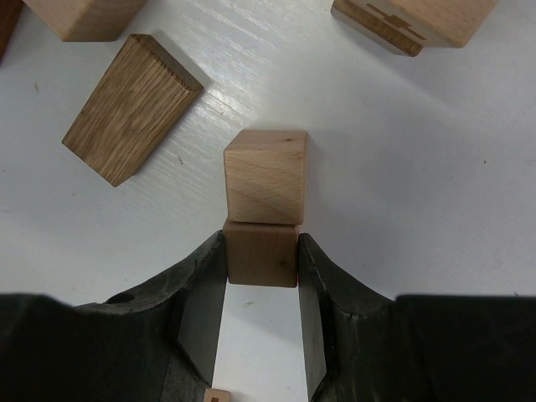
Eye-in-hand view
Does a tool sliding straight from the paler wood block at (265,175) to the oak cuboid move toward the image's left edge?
yes
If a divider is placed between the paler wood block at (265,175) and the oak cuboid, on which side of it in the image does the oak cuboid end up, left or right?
left
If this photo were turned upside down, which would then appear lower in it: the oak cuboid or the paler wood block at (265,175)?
the oak cuboid
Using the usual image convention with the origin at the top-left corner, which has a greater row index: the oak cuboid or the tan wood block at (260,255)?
the tan wood block
